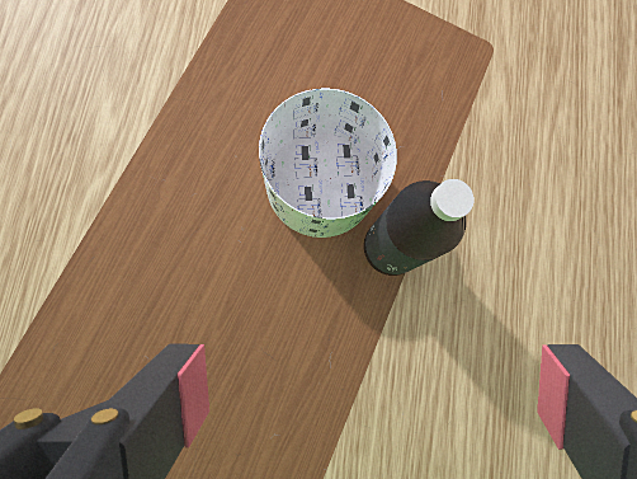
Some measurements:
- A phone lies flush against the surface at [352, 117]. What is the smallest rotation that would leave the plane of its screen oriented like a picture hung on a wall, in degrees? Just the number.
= 2
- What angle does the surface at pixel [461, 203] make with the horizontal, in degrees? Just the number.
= 0
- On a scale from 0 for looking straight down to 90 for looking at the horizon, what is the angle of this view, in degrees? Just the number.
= 11
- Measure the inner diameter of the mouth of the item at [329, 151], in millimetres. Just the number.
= 133
